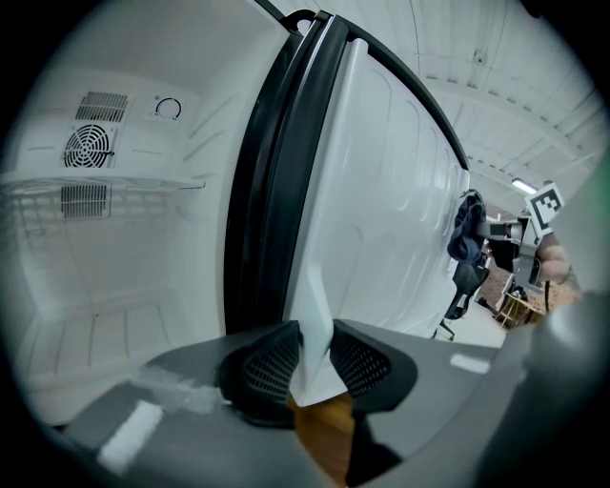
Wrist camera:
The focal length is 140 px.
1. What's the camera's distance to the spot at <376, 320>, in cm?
19.5 centimetres.
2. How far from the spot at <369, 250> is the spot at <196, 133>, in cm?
26.8 centimetres.
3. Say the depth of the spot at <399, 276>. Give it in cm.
18.2 centimetres.
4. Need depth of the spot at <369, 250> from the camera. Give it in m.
0.142 metres.
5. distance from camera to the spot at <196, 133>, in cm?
13.4 centimetres.
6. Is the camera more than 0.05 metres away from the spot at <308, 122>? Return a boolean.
True
